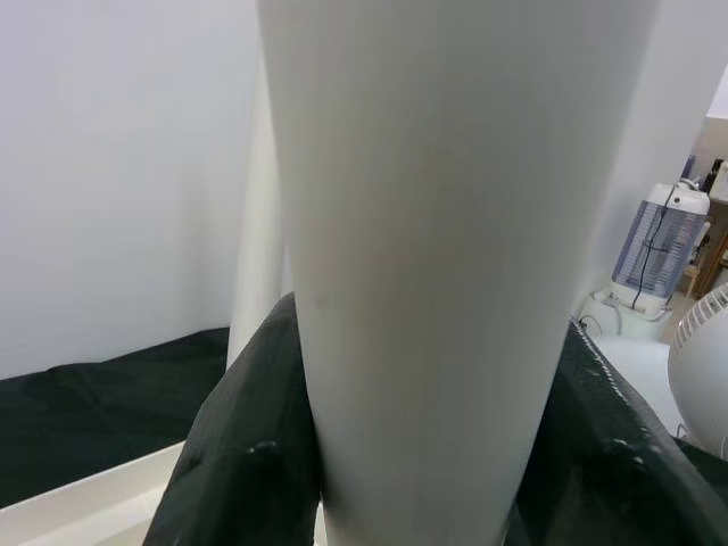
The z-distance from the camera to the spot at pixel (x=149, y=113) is 486 millimetres.
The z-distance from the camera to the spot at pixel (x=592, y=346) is 69 millimetres.
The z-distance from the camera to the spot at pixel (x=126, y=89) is 466 millimetres.
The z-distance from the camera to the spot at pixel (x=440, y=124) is 52 millimetres.
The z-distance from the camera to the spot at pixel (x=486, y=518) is 63 millimetres.
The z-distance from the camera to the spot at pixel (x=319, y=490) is 65 millimetres.
